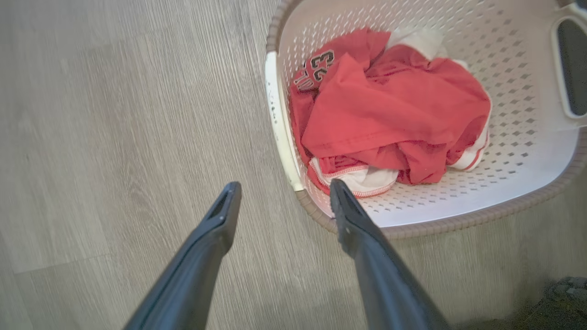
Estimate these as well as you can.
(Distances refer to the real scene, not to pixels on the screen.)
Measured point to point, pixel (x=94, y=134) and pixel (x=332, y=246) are 415 millimeters apart.
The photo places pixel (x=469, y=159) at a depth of 289 millimeters.
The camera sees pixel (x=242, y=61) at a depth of 349 millimeters.
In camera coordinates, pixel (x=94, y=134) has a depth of 344 millimeters.
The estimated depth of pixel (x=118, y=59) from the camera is 346 millimeters.
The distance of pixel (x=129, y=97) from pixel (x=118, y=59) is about 65 millimeters.
